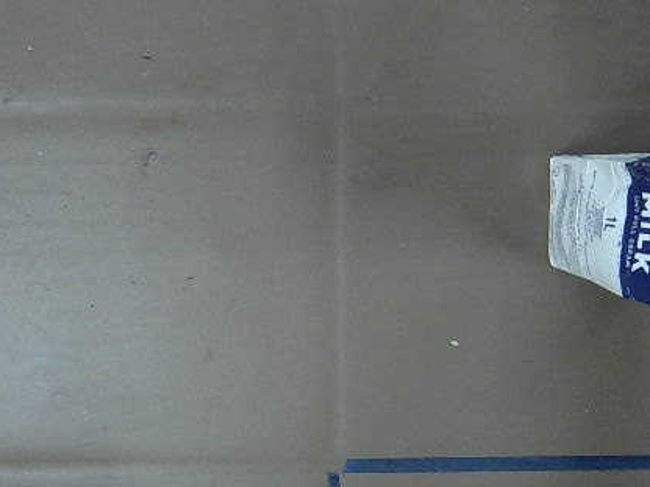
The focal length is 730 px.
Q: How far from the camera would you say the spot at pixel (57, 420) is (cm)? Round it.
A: The camera is 47 centimeters from the spot at pixel (57, 420).
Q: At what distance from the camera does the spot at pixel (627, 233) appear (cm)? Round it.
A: Looks like 36 centimeters.
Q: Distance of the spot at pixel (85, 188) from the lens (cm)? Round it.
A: 45 centimeters or so.
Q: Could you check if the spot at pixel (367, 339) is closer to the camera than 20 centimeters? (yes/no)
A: No.
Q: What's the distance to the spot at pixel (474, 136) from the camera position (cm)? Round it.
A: It's roughly 46 centimeters from the lens.
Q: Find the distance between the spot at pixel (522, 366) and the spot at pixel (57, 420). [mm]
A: approx 309 millimeters
